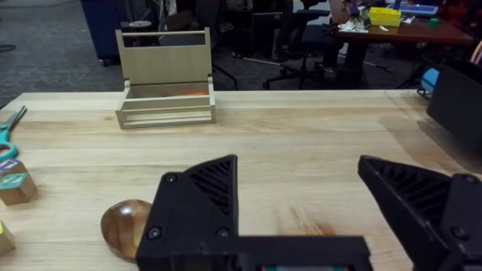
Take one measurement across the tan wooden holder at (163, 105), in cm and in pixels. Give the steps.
True size: about 17.3 cm
Edge pixels: (127, 79), (210, 75)
Apparent size = sqrt((210 - 127)^2 + (79 - 75)^2) = 83 px
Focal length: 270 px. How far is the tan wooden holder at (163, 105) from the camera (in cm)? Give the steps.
Distance from the camera = focal length * true size / apparent size = 270 * 17.3 / 83 = 56.3 cm
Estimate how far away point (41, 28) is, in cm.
441.1
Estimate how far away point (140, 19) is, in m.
4.073
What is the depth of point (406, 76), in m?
2.879
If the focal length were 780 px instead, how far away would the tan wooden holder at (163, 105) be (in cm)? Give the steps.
Distance from the camera = focal length * true size / apparent size = 780 * 17.3 / 83 = 162.6 cm
